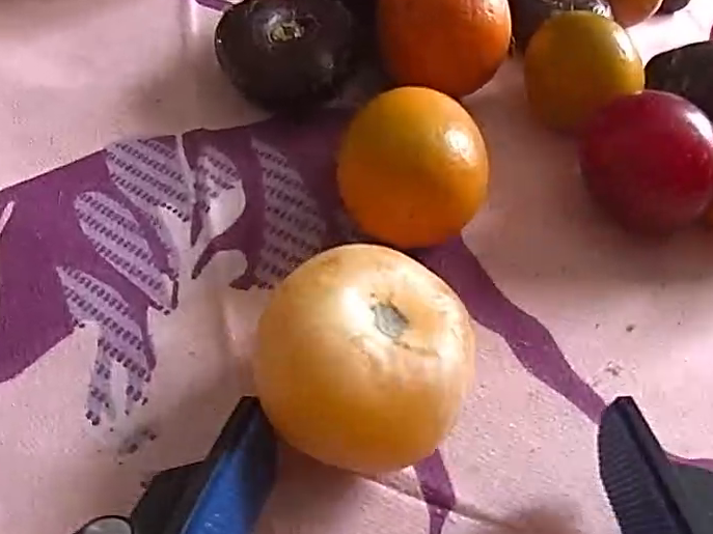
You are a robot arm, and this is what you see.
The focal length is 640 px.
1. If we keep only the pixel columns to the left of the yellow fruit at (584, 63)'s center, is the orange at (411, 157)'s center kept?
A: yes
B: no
A
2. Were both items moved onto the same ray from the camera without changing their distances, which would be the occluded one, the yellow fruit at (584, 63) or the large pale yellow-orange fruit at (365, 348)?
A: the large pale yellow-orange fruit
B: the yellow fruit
B
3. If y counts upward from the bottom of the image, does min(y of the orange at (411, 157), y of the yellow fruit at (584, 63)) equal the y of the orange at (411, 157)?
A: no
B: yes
B
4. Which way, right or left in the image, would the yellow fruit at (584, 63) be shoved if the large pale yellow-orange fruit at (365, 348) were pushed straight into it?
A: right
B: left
A
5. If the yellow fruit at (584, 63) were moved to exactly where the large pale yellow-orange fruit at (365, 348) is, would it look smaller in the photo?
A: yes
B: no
B
